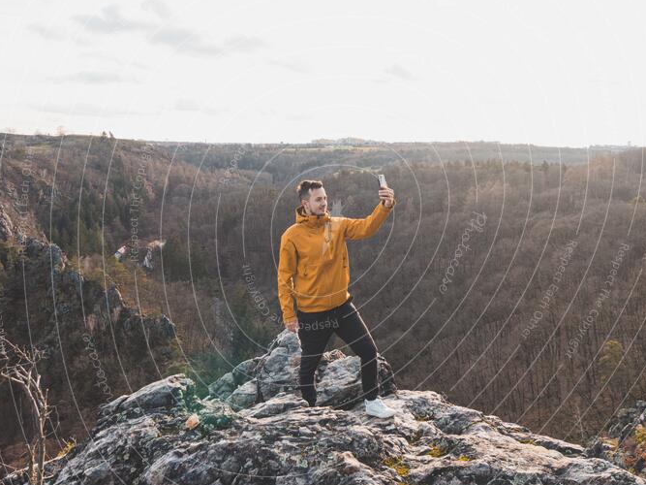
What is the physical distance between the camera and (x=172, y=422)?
5522 mm

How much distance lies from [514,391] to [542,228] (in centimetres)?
2679

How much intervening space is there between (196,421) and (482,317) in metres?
49.7

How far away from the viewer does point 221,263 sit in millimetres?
77677

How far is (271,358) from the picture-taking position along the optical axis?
772cm

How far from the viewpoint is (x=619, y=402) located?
30.1 m

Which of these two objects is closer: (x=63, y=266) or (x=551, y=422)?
(x=551, y=422)

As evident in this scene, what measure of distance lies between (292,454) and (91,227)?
68.7 meters

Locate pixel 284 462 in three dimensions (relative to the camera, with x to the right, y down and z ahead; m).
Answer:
(-0.36, 2.05, 4.73)

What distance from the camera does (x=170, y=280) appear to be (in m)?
63.1

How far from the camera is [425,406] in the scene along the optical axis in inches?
245

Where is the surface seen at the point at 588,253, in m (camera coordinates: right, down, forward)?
(27.17, 1.14, 51.72)

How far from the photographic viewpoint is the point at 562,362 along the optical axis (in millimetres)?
38783

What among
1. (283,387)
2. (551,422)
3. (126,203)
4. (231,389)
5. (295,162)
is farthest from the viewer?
(126,203)

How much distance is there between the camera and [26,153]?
67.6m

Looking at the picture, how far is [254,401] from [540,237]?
187 feet

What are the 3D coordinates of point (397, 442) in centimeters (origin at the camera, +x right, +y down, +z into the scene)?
(78, 211, 531)

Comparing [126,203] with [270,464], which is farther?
[126,203]

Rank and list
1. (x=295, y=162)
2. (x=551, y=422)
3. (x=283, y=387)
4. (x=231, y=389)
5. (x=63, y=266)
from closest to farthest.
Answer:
(x=283, y=387), (x=231, y=389), (x=551, y=422), (x=63, y=266), (x=295, y=162)

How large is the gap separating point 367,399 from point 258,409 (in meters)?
1.34

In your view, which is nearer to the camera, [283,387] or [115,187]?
[283,387]

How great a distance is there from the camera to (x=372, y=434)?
5.05m

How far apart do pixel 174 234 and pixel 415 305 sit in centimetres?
3085
